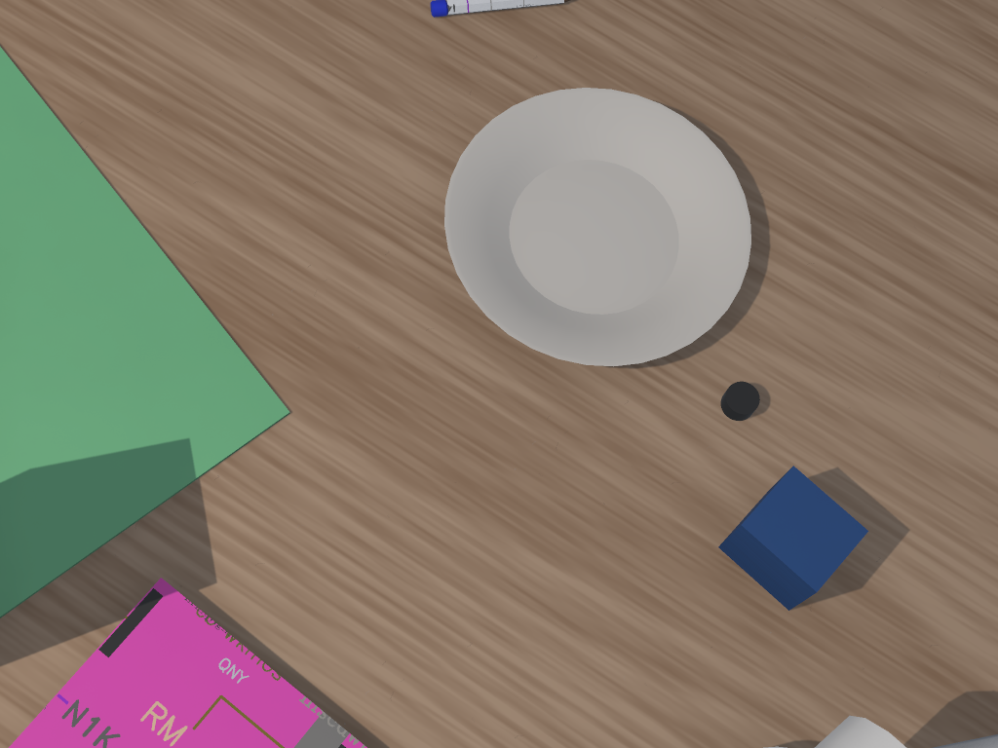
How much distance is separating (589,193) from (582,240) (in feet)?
0.100

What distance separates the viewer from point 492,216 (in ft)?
2.530

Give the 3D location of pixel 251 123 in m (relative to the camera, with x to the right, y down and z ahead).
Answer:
(-0.143, -0.145, 0.789)

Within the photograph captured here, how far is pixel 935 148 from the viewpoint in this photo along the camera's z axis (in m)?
0.822

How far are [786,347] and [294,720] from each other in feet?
1.103

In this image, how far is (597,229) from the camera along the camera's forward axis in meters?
0.779

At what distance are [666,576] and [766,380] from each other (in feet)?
0.418

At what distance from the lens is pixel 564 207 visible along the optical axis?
782 mm

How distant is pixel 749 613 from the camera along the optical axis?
71.3 centimetres

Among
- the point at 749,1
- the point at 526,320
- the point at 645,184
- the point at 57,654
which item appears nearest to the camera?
the point at 57,654

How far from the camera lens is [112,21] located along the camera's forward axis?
31.67 inches

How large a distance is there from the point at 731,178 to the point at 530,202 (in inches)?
4.54

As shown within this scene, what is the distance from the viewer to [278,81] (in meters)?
0.800

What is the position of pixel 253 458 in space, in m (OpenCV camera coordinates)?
(-0.129, 0.044, 0.719)

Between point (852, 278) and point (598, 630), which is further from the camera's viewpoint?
point (852, 278)

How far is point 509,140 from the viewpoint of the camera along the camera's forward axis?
0.781 m

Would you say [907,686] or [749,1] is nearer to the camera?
[907,686]
